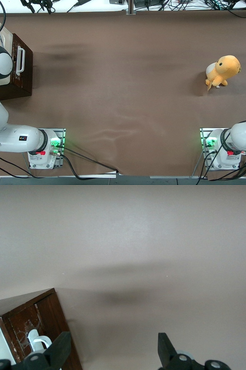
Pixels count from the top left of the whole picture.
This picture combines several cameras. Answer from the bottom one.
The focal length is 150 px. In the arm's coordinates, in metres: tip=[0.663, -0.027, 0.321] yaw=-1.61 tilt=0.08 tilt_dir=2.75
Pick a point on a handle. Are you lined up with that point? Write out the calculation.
Handle: pixel (36, 339)
Going straight down, the gripper lands at: (122, 272)
Offset right in the picture ~ -0.198 m
Offset up in the picture ~ -0.128 m
Picture right, in the arm's axes = (cos(yaw), sin(yaw)) = (cos(-1.61), sin(-1.61)) = (-0.039, -0.999)
Picture up, in the arm's axes = (-sin(yaw), cos(yaw)) = (0.999, -0.039)
Move = offset right * picture right + offset up * picture up = -0.198 * (-0.039, -0.999) + (-0.128) * (0.999, -0.039) = (-0.120, 0.203) m
Target = tip + move = (0.663, -0.027) + (-0.120, 0.203) = (0.543, 0.176) m
Length of the move = sqrt((-0.120)**2 + 0.203**2) = 0.236 m
Lined up (within 0.02 m)? 0.236 >= 0.02, so no
